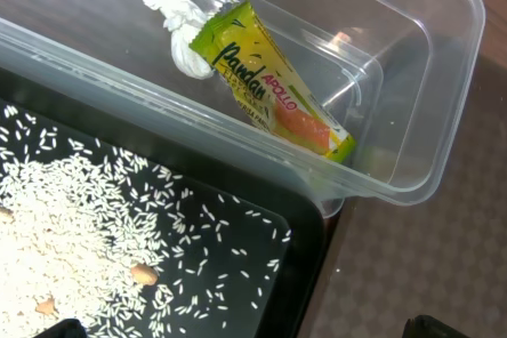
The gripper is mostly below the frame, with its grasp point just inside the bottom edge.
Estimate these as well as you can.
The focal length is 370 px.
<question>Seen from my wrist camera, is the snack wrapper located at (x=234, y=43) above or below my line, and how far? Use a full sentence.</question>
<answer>The vertical component of the snack wrapper located at (x=234, y=43)'s offset from the gripper axis, in the wrist image, is 6 centimetres up.</answer>
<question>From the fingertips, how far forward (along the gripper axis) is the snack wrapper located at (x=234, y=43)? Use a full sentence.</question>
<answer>The approach depth from the fingertips to the snack wrapper located at (x=234, y=43) is about 18 centimetres.</answer>
